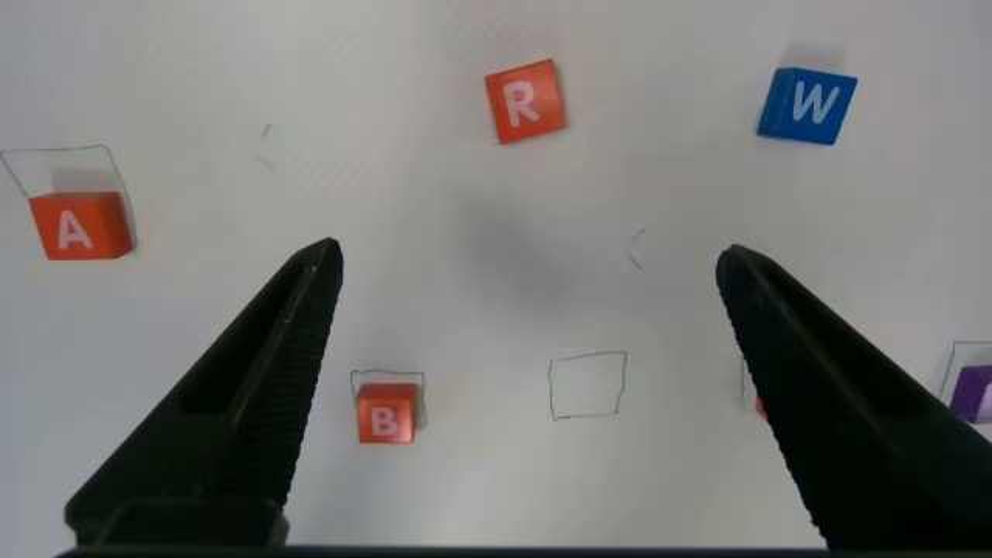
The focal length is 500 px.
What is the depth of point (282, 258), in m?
0.25
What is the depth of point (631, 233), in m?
0.25
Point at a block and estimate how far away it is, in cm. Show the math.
Pixel: (808, 101)
Opposite edges: (801, 140), (812, 71)
Span in the image = √((812 − 801)² + (140 − 71)²) = 70 px
Physical span ≈ 2.9 cm
Distance = focal length × physical span / span in the image = 500 × 2.9 / 70 = 20.7 cm
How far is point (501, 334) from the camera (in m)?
0.27
